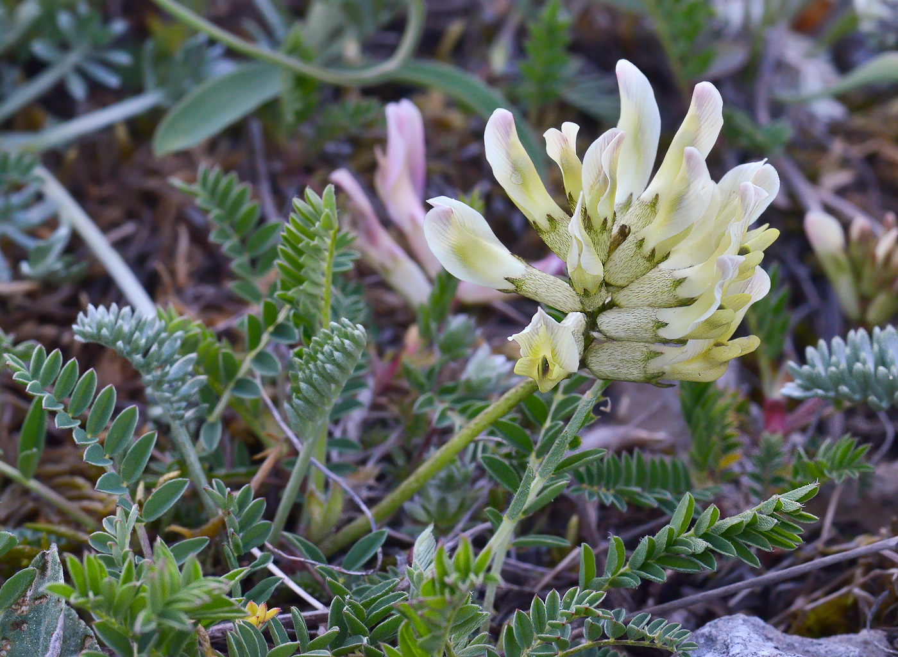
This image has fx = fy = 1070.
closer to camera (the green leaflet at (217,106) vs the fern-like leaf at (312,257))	the fern-like leaf
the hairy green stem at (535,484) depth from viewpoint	145 millimetres
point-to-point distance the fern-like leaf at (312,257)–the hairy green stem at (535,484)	47 millimetres
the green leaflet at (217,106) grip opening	11 millimetres
